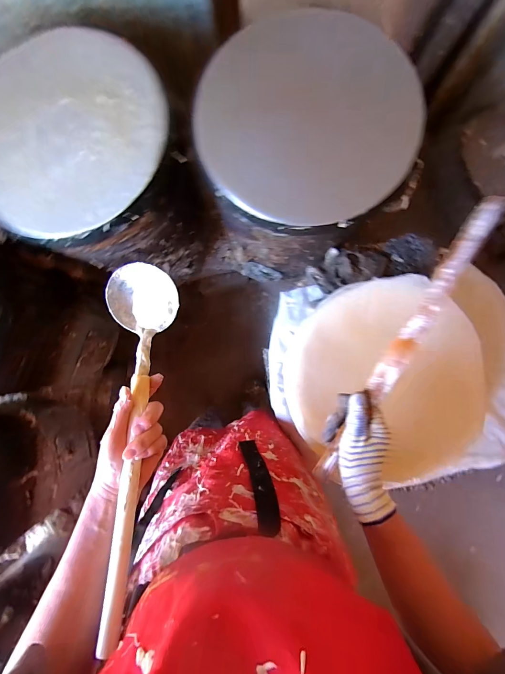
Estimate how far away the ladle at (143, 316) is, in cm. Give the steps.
Endpoints: (121, 267), (108, 657)
Physical span ~ 45.8 cm
Span in pixels = sqrt((121 - 108)**2 + (657 - 267)**2) = 390 px
Focal length ~ 300 px
Distance from the camera = focal length * physical span / span in pixels = 300 * 45.8 / 390 = 35.2 cm
